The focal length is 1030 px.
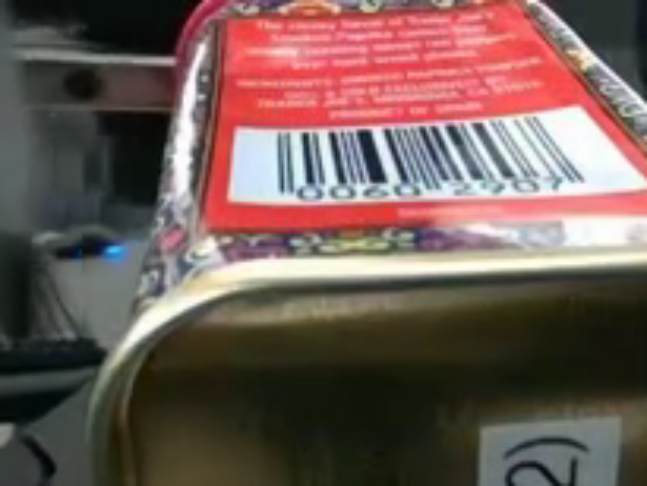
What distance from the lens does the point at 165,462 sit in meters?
0.06

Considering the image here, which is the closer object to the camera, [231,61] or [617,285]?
[617,285]

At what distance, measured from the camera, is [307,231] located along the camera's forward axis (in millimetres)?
65

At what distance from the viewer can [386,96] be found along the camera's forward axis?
8.5cm

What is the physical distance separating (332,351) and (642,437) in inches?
0.82

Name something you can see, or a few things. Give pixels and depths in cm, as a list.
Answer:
- tin (427,272): 6.1 cm

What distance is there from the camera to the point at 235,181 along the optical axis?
72 millimetres

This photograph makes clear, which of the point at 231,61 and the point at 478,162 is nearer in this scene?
the point at 478,162

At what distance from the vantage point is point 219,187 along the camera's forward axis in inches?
2.82

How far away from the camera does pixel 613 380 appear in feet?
0.21

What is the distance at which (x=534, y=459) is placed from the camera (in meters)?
0.07

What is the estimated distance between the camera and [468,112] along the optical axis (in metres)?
0.08

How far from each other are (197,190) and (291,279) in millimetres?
14

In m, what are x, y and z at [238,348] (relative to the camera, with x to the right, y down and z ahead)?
(-0.005, 0.006, 0.061)

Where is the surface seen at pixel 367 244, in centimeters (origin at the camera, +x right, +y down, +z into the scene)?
(0.3, 0.0, 6.3)

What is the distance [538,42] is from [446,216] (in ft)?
0.12
